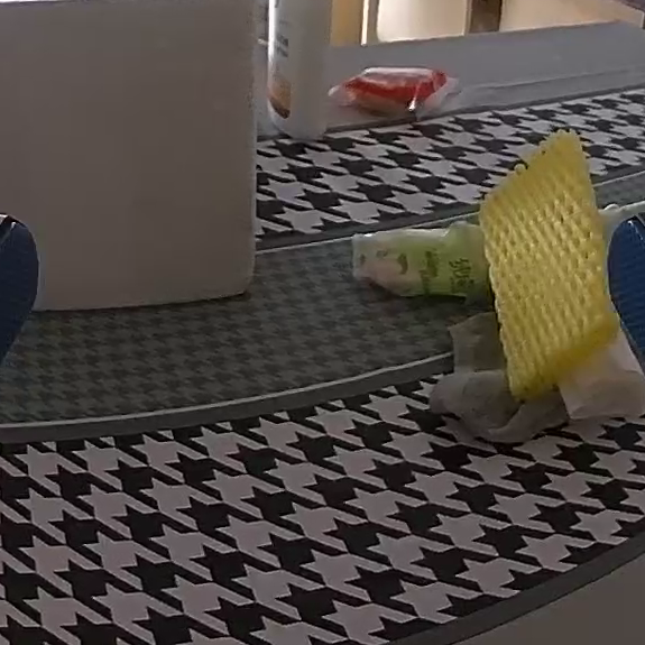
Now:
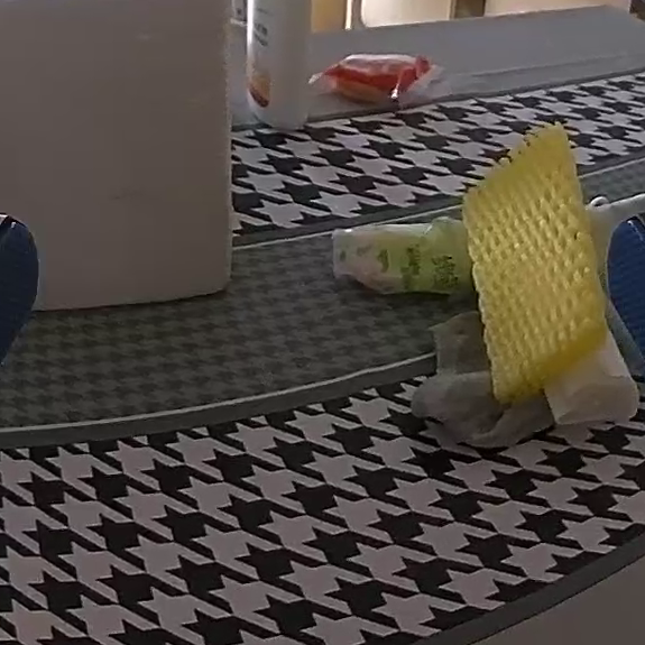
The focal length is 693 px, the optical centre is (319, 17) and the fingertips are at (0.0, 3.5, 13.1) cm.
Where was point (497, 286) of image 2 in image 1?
[512, 287]
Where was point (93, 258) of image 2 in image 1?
[119, 259]
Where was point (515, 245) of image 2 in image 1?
[530, 246]
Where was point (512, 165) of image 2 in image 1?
[526, 171]
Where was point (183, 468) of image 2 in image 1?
[207, 461]
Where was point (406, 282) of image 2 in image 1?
[424, 284]
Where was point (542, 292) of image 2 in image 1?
[556, 290]
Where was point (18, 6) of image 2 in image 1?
[50, 13]
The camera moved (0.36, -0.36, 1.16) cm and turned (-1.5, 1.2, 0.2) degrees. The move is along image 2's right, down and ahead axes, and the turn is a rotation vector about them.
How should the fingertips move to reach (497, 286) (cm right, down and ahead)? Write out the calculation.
Same point in image 1: (512, 287)
Lens distortion: too large to triangulate
Depth ≈ 25.6 cm
Right of the camera ≈ 7.1 cm
Down from the camera ≈ 10.8 cm
From the fingertips = (right, down, depth) − fingertips = (7.1, 10.8, 25.6) − (0.0, 3.5, 13.1) = (7.1, 7.3, 12.5) cm
Between the fingers? no
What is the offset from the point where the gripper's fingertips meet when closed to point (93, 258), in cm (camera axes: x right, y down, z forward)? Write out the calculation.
Same point in image 1: (119, 259)
Lens distortion: too large to triangulate
Depth ≈ 27.6 cm
Right of the camera ≈ -9.8 cm
Down from the camera ≈ 10.4 cm
From the fingertips = (right, down, depth) − fingertips = (-9.8, 10.4, 27.6) − (0.0, 3.5, 13.1) = (-9.8, 6.9, 14.5) cm
Between the fingers? no
